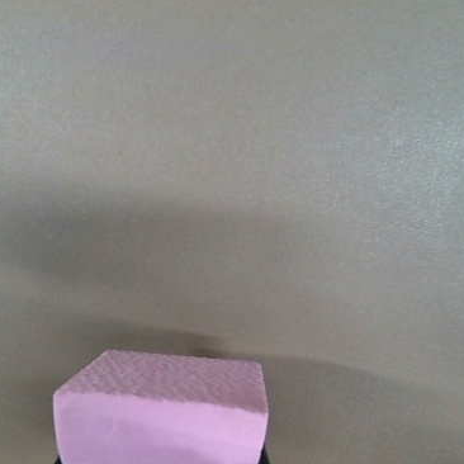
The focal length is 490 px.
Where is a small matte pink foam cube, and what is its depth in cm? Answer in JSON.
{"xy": [170, 425], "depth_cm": 12.3}
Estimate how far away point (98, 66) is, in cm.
21.6
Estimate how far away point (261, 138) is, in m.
0.210
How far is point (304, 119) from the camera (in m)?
0.206
